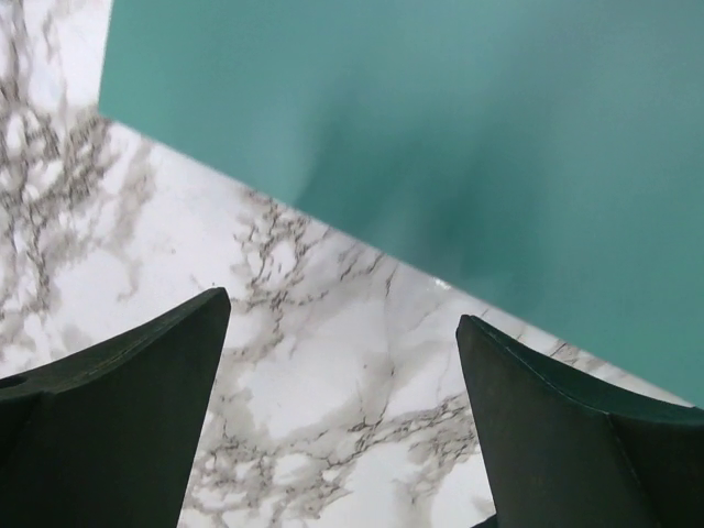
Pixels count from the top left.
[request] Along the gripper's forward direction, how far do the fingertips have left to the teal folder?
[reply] 5.7 cm
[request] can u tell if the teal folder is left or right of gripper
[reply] right
